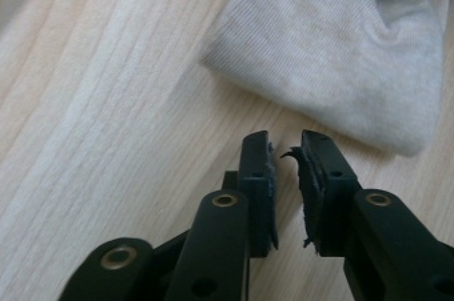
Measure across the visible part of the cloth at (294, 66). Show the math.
Physical span ≈ 9.2 cm
Edges: (200, 59), (441, 79)
Apparent span = √((441 - 200)² + (79 - 59)²) = 242 px
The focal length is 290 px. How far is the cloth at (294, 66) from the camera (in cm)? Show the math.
Depth = focal length · physical span / apparent span = 290 · 9.2 / 242 = 11.0 cm
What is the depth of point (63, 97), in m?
0.10
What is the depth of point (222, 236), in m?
0.06
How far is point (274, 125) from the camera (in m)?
0.12
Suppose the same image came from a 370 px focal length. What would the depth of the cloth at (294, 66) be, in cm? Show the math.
Depth = focal length · physical span / apparent span = 370 · 9.2 / 242 = 14.1 cm
